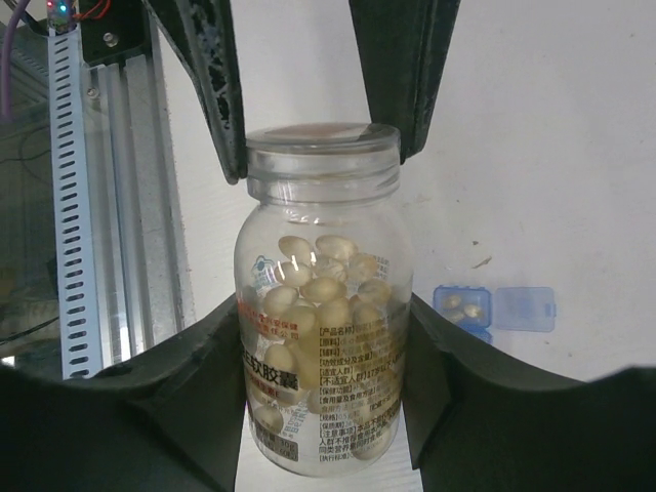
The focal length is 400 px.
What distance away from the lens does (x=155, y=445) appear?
0.062 meters

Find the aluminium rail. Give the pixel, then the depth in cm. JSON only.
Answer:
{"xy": [92, 205], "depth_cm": 36.9}

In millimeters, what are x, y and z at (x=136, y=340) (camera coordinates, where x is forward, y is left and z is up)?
(334, 163, -77)

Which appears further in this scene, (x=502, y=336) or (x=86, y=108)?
(x=86, y=108)

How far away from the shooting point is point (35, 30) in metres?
0.432

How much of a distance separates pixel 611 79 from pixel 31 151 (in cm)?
57.3

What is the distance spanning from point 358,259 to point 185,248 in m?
0.279

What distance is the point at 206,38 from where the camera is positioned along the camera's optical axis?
0.074 meters

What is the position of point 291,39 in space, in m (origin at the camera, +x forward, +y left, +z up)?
(0.366, 0.035, 0.193)

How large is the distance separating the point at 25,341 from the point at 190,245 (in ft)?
0.739

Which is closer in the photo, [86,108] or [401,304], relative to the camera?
[401,304]

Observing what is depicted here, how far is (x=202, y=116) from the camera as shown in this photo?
14.33 inches

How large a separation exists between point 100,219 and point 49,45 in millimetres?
217

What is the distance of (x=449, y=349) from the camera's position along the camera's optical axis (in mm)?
89

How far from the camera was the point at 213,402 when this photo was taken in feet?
0.298

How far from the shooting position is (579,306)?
0.923 feet

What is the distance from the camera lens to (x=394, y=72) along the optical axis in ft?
0.321

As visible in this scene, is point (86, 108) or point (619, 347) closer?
point (619, 347)
